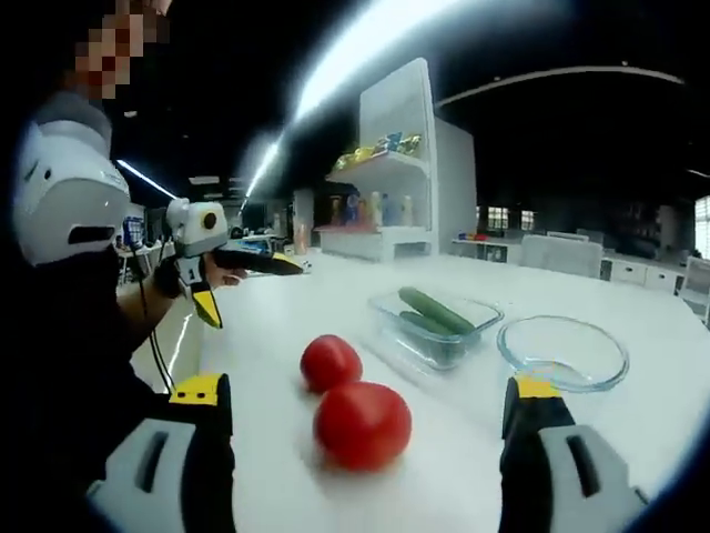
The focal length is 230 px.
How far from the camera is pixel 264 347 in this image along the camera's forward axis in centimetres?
32.7

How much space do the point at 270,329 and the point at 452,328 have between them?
31.2 cm

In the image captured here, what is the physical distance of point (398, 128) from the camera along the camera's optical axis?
1323mm

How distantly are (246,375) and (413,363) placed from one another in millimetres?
219

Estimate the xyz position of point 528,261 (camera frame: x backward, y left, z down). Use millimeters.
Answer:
(-966, -804, -31)

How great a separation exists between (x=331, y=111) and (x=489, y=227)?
329.2 cm

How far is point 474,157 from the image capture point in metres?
3.402

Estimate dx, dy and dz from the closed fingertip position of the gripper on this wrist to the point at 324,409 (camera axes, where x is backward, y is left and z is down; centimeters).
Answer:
(-1.4, 4.1, 4.5)

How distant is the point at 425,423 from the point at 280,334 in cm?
28.1

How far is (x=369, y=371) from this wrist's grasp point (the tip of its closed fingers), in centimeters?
16.6

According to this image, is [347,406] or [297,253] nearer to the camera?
[347,406]

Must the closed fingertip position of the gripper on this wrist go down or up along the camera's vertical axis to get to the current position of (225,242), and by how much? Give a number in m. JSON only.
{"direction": "up", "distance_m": 0.090}

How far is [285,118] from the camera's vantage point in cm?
314.4

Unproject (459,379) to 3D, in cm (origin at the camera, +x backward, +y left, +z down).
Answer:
(-24.4, -11.2, 13.4)

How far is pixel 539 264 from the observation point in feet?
2.986

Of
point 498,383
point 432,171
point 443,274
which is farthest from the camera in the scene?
point 432,171

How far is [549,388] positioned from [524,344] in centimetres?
22.2

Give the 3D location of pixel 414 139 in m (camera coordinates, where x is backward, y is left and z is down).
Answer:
(-1.187, -0.272, -0.740)

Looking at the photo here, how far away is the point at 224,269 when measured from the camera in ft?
0.957

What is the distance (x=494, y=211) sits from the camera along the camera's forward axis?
3.384 metres

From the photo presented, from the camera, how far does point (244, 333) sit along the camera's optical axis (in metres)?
0.367

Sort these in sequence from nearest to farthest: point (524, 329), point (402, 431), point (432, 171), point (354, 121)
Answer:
point (402, 431)
point (524, 329)
point (432, 171)
point (354, 121)

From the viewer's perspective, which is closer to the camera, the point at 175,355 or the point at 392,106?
the point at 175,355

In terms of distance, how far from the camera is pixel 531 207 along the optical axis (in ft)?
9.282

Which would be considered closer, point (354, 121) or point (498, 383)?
point (498, 383)

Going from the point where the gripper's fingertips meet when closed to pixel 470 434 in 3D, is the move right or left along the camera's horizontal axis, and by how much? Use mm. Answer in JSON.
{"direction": "right", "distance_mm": 82}

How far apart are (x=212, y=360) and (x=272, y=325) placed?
148 mm
